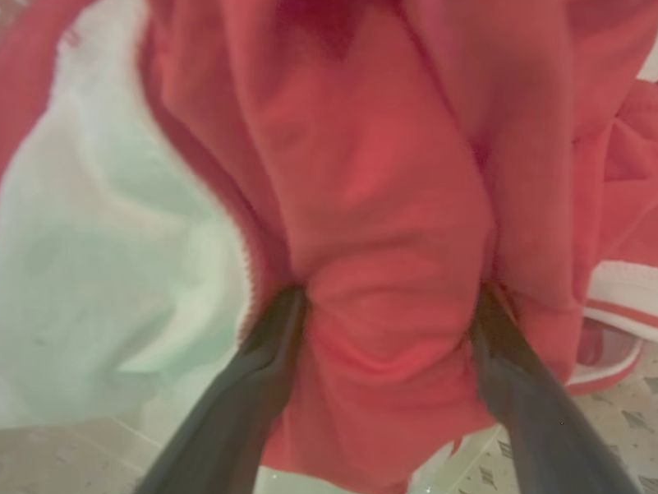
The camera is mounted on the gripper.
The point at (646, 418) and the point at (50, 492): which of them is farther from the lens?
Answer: point at (50, 492)
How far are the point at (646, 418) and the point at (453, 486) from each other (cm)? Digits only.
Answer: 8.0
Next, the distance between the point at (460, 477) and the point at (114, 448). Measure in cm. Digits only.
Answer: 13.5
